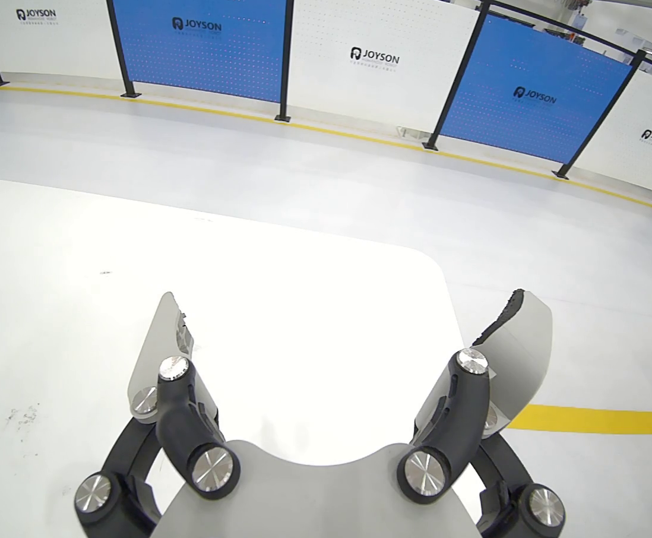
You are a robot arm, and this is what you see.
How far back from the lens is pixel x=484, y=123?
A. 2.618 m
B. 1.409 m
A.
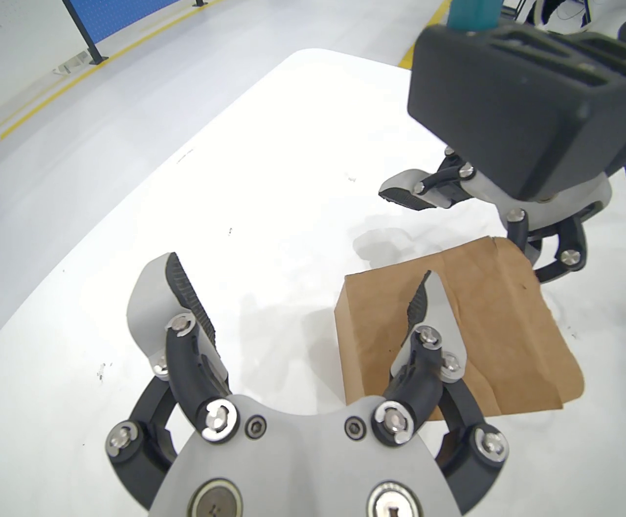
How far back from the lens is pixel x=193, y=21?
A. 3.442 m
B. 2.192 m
B.
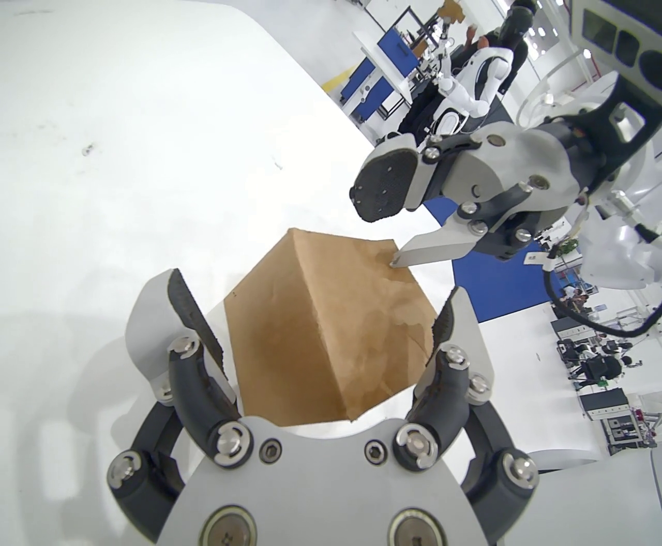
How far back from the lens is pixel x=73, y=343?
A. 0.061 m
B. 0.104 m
B.
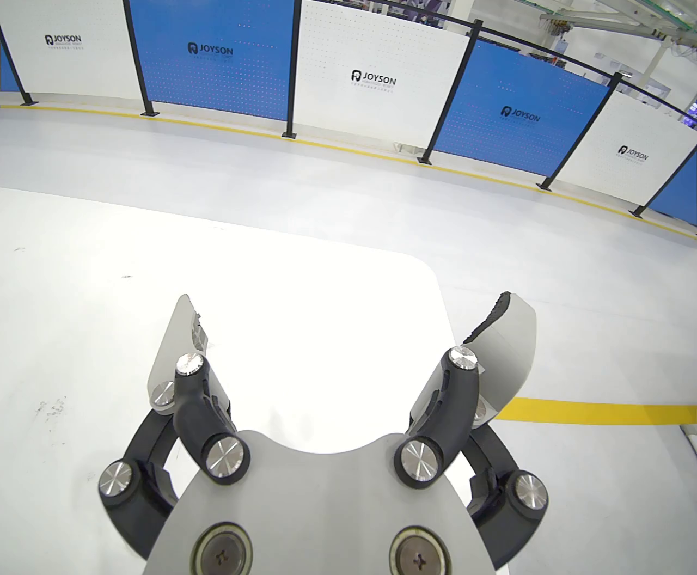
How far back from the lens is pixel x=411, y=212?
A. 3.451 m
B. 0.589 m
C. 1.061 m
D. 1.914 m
D.
